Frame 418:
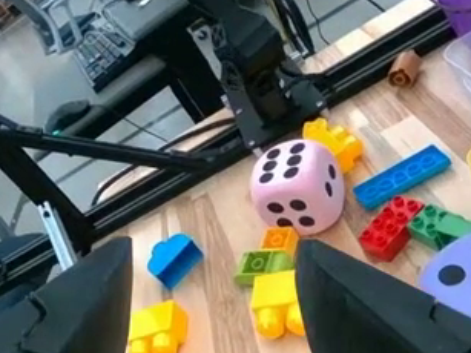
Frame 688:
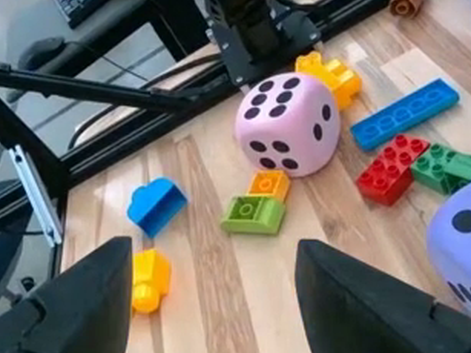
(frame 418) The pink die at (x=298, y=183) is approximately 10 centimetres in width.
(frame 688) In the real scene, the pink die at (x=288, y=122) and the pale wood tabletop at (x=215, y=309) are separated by 19 centimetres, point to point.
